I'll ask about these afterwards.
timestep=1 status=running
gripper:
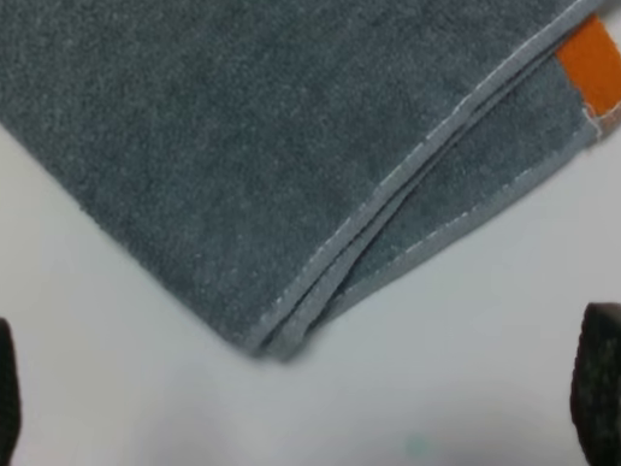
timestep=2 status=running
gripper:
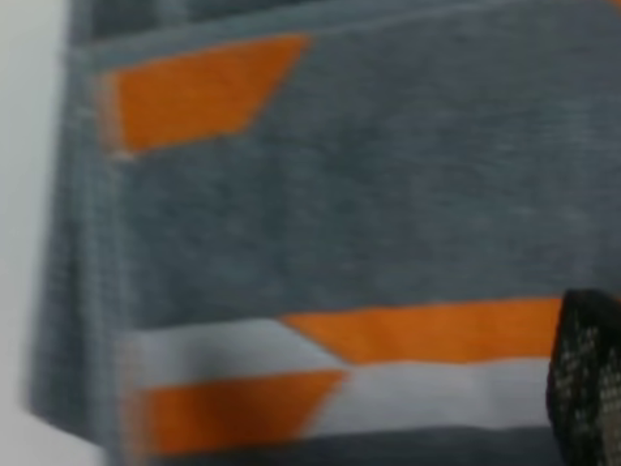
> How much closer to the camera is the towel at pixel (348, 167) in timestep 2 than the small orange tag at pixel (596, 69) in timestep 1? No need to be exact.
0.03 meters
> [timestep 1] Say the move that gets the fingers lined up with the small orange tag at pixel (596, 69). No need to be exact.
right by 0.10 meters / up by 0.02 meters
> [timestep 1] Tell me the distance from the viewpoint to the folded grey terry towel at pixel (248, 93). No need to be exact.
0.23 meters
